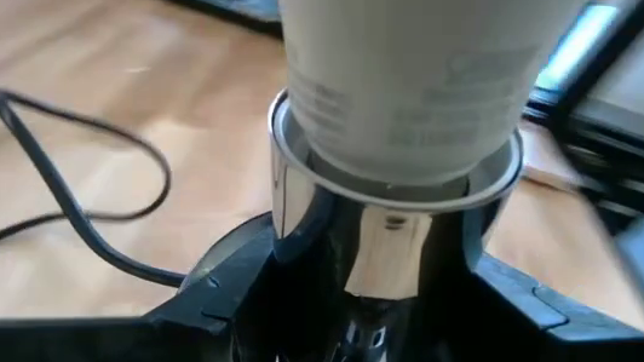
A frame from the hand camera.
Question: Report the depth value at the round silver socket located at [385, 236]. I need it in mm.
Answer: Around 63mm.

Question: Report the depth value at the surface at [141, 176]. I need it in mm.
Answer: Around 274mm.

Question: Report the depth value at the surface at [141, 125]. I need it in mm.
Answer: Around 311mm.

